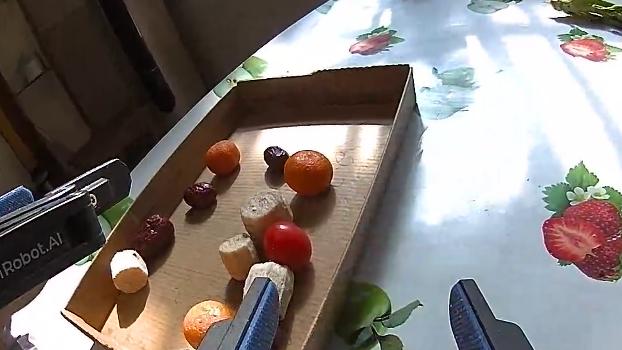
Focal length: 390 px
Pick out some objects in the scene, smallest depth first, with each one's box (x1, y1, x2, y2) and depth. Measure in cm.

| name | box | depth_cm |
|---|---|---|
| orange tangerine | [182, 300, 235, 348] | 19.5 |
| red tomato | [263, 222, 312, 271] | 22.2 |
| orange tangerine | [283, 149, 334, 196] | 26.8 |
| dark red date | [133, 214, 175, 263] | 27.5 |
| dark red date | [183, 182, 217, 209] | 30.1 |
| orange tangerine | [205, 140, 240, 176] | 32.4 |

